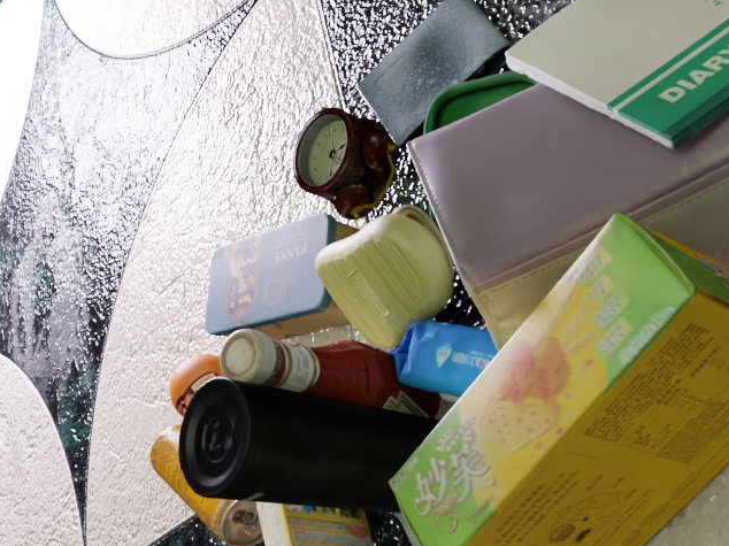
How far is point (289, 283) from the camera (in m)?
0.892
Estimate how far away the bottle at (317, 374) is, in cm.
70.5
